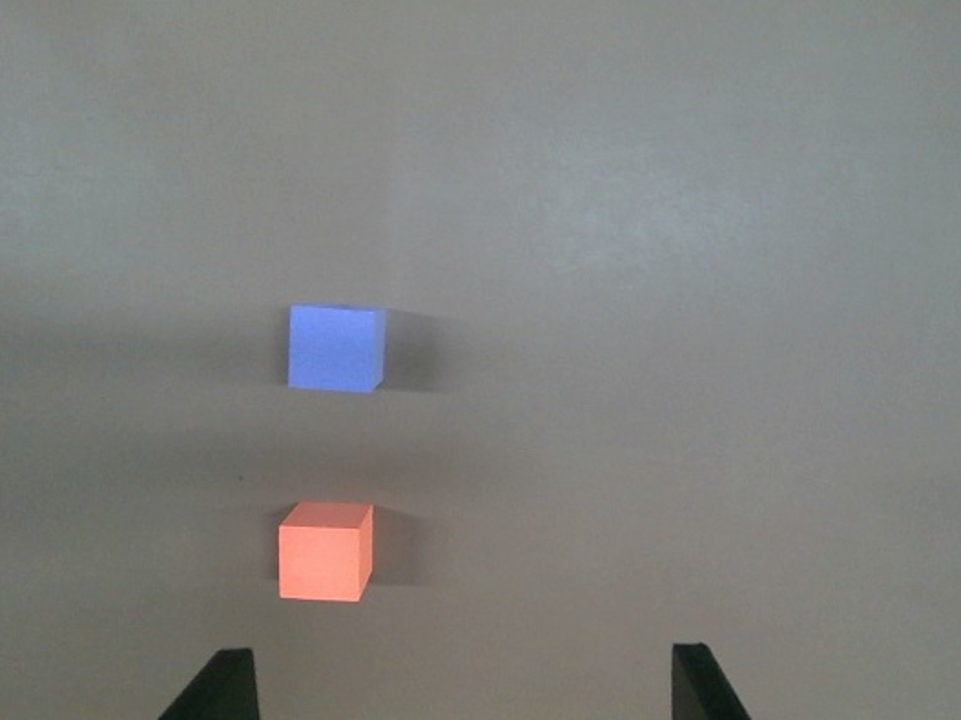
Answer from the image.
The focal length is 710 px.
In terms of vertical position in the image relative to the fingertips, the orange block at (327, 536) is further up.
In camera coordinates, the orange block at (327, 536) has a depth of 53.9 centimeters.
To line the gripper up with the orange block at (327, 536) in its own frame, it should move 12.6 centimeters left and 8.6 centimeters down.
